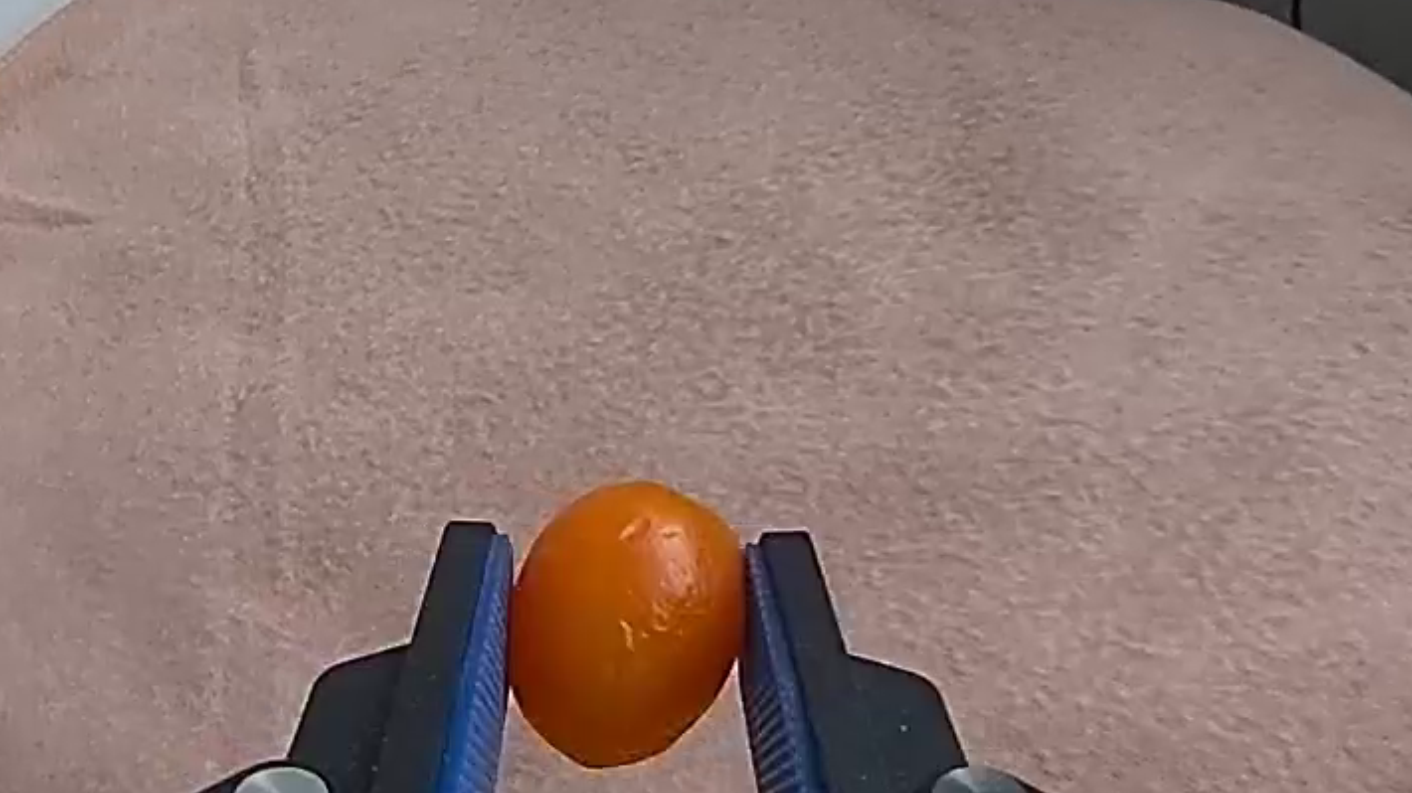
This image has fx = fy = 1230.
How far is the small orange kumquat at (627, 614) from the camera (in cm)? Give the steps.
True size ≈ 2.8 cm
Opposite edges: (627, 481), (627, 766)
Apparent size = 766 - 481 = 285 px
Distance = focal length · true size / apparent size = 1230 · 2.8 / 285 = 12.1 cm
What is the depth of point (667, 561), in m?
0.114
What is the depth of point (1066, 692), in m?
0.158
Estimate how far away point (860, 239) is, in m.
0.228
